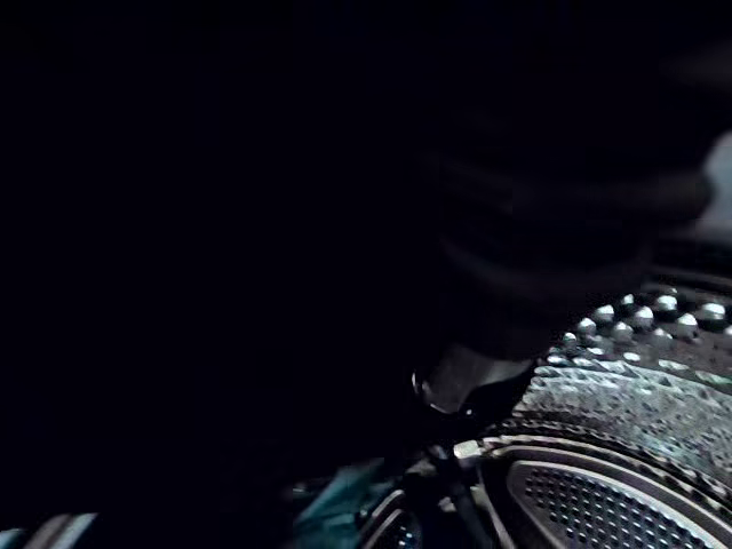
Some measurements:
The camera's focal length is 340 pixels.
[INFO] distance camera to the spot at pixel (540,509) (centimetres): 42
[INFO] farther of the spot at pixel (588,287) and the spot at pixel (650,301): spot at pixel (650,301)
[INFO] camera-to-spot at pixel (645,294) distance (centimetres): 23
